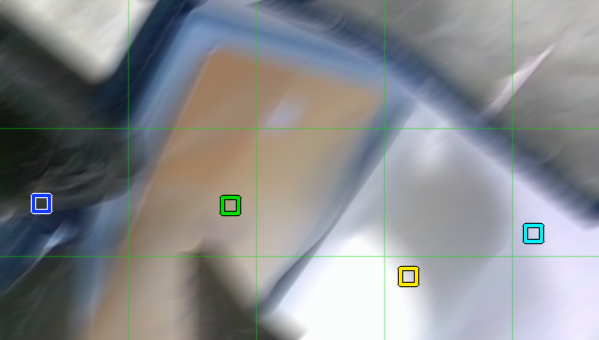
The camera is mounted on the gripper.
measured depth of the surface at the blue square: 5.1 inches.
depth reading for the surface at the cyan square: 7.0 inches.
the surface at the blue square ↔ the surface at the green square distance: 1.7 inches.
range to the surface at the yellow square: 7.6 inches.
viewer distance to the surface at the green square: 6.3 inches.
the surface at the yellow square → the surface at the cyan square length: 1.2 inches.
